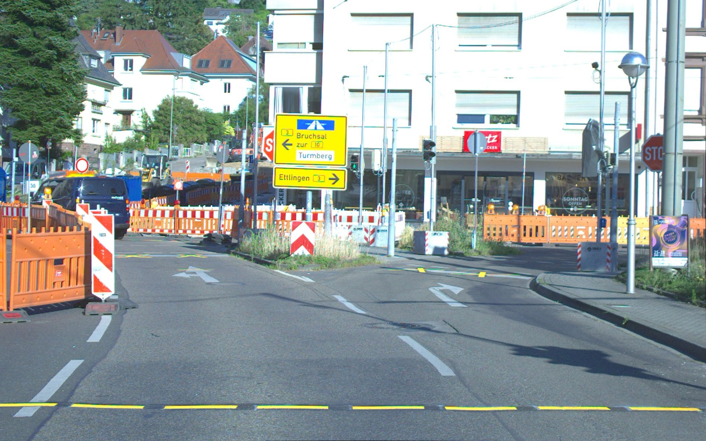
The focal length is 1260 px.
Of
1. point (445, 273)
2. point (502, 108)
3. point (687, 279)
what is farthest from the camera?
point (502, 108)

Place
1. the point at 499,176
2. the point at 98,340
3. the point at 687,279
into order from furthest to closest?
the point at 499,176 > the point at 687,279 > the point at 98,340

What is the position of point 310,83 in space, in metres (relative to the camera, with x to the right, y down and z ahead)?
(-1.64, -5.30, 50.90)

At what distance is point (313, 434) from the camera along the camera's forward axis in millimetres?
8074

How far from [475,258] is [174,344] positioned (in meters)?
19.0

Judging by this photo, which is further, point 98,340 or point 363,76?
point 363,76

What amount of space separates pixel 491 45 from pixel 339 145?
69.4ft

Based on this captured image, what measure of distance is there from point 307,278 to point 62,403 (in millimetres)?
14172

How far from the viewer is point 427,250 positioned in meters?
33.2

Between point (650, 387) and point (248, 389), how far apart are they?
3335 millimetres

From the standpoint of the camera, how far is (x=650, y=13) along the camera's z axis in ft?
156

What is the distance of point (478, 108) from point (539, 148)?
327cm

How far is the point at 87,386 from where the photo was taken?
395 inches

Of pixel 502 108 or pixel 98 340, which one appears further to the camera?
pixel 502 108

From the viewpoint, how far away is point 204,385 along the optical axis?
1019cm

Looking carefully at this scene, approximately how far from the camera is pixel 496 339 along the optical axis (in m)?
13.7

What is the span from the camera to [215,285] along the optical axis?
2133 cm

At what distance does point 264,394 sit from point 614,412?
265 centimetres

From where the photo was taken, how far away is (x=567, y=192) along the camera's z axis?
48.2 meters

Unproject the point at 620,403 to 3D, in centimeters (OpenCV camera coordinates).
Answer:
(204, 141, 954)

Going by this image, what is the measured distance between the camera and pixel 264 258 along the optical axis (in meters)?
26.9

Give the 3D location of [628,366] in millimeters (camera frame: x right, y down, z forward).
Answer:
(2581, 1390, 11716)
